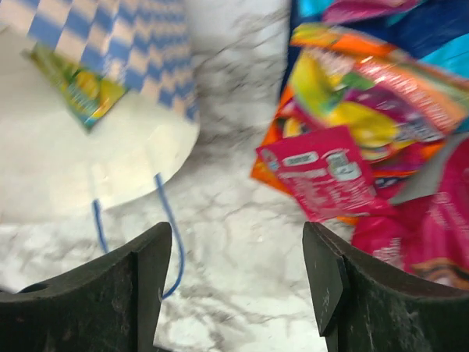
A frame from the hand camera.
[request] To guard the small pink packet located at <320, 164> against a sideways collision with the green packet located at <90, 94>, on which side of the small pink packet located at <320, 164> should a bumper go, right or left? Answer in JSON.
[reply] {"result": "left"}
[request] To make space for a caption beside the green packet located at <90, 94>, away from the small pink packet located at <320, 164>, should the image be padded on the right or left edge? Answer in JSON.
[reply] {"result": "left"}
